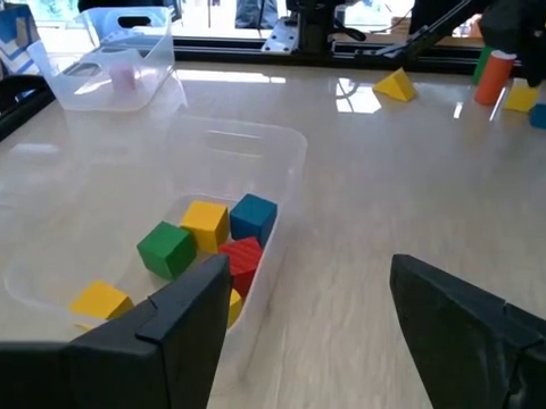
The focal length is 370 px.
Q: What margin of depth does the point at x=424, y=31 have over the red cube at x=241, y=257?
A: 27.1 cm
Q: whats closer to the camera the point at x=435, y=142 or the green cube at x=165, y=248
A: the green cube at x=165, y=248
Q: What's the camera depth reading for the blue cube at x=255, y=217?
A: 29.4 cm
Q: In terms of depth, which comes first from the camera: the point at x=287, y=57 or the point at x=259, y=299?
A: the point at x=259, y=299
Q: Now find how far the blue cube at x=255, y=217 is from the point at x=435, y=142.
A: 25.7 cm
